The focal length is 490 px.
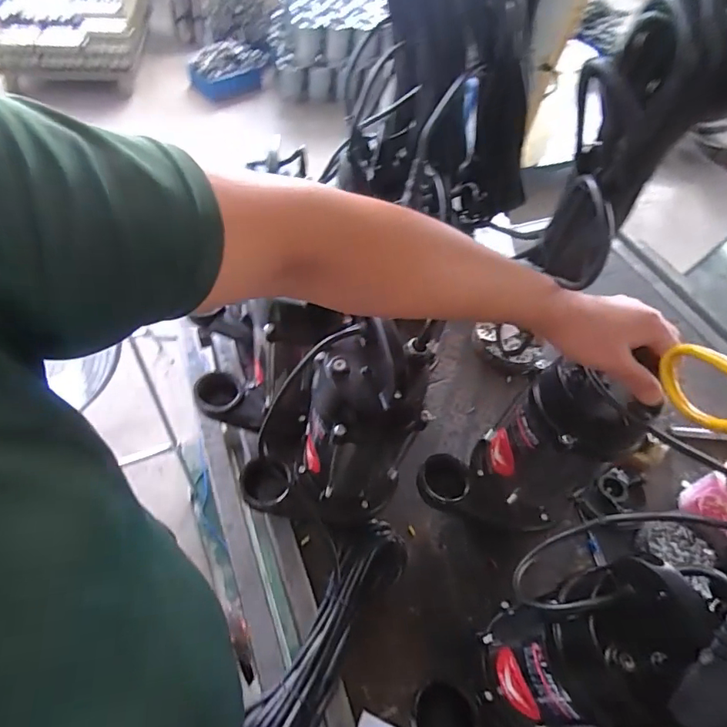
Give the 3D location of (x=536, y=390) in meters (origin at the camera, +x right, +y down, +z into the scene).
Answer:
(0.198, 0.029, 0.592)

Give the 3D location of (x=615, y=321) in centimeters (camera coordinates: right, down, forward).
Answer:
(22.4, -4.0, 45.9)

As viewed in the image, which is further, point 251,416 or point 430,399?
point 430,399

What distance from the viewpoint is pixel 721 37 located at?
0.303m

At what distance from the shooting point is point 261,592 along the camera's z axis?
2.209 feet

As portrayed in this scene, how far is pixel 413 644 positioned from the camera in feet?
2.244

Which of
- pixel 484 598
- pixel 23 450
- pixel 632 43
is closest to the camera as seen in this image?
pixel 23 450

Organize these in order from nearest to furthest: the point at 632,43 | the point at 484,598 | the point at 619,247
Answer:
the point at 632,43, the point at 484,598, the point at 619,247

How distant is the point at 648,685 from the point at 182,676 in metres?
0.336

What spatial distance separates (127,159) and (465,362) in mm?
778

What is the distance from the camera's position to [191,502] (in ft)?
4.833

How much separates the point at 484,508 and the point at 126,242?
62.1 cm

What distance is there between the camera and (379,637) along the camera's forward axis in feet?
2.250

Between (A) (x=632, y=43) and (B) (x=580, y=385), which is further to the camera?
(B) (x=580, y=385)

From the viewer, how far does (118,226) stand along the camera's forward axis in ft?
0.787

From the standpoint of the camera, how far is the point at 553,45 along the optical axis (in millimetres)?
774

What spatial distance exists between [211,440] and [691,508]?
2.472 feet

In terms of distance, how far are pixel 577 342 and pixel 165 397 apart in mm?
1495

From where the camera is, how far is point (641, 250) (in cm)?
120.1

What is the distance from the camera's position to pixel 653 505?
85.8 cm

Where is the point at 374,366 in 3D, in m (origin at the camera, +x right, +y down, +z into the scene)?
(0.009, 0.001, 0.516)

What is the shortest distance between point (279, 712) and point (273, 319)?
446 mm
